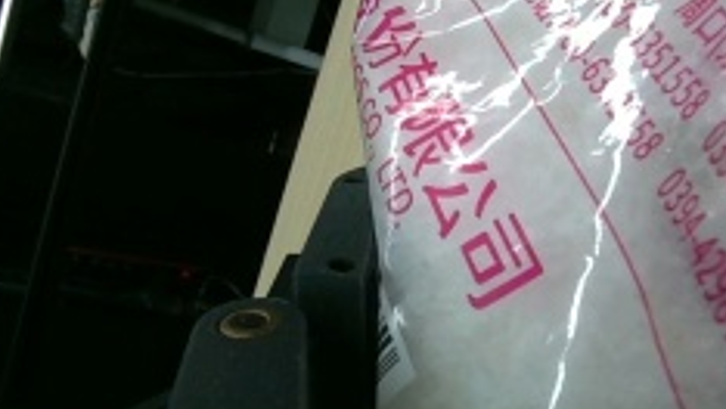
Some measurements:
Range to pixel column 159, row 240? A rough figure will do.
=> about 171 centimetres
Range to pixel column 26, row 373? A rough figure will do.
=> about 148 centimetres
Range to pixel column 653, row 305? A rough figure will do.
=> about 7 centimetres
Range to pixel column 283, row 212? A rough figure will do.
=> about 55 centimetres
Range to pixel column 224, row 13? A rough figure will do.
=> about 167 centimetres
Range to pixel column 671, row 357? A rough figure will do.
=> about 6 centimetres
